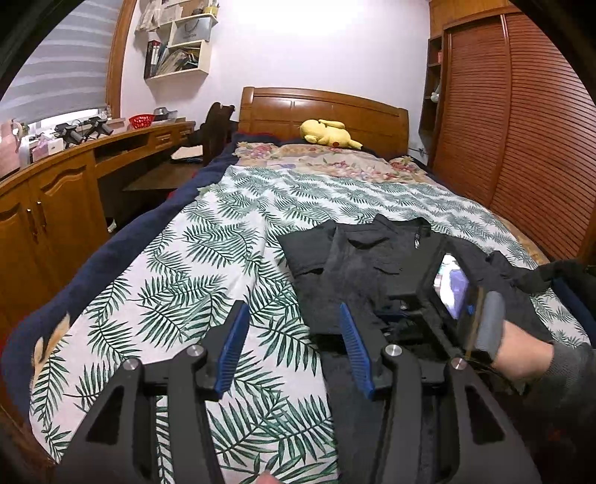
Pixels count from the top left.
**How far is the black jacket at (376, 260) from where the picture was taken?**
It's roughly 17 inches from the lens.

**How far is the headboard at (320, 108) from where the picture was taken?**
It's roughly 63 inches from the lens.

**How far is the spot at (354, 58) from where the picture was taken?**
It's roughly 56 inches from the lens.

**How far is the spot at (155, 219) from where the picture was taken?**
It's roughly 20 inches from the lens.

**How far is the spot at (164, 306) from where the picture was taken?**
It's roughly 12 inches from the lens.

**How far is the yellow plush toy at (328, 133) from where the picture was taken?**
It's roughly 60 inches from the lens.

